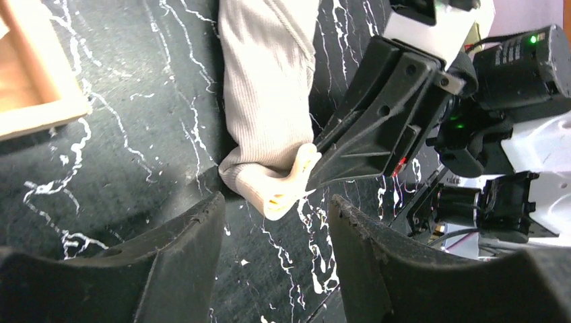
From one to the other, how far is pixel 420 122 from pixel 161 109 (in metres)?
0.19

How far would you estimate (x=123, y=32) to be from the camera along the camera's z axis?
161mm

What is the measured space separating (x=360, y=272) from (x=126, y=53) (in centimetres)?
16.4

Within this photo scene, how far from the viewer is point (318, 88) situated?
10.89 inches

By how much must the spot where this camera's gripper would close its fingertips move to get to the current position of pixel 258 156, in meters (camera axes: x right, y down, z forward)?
(-0.013, -0.023, 0.049)

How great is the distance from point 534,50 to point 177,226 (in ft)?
0.88

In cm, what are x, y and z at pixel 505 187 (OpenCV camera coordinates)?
(30.8, 3.2, 39.3)

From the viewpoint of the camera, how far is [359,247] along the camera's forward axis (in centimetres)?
9.1

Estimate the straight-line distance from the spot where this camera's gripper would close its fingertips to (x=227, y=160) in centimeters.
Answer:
6.8

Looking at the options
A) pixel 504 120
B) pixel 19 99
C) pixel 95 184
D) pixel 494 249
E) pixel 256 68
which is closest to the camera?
pixel 19 99

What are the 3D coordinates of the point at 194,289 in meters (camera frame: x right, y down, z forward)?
(-0.029, 0.042, 0.098)

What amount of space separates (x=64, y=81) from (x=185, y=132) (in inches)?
3.39

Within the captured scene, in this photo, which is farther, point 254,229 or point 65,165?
point 254,229

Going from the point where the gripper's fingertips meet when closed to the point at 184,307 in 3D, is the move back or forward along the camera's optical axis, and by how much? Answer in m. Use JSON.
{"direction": "back", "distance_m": 0.063}

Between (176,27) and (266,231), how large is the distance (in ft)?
0.53

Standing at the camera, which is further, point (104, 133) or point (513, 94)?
point (513, 94)

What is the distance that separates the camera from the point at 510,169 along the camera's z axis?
0.956 feet

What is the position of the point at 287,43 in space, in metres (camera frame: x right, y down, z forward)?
(0.005, -0.085, 0.205)

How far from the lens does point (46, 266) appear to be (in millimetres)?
40

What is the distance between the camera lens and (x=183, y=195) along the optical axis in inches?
7.38

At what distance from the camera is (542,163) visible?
0.27 metres

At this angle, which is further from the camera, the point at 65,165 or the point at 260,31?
the point at 260,31

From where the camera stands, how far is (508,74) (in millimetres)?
224

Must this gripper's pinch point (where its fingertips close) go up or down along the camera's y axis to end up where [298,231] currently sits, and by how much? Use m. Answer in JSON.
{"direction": "down", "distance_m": 0.043}

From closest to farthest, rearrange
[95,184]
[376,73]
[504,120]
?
[95,184], [376,73], [504,120]

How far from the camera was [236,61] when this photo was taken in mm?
191

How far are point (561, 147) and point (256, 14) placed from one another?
286 mm
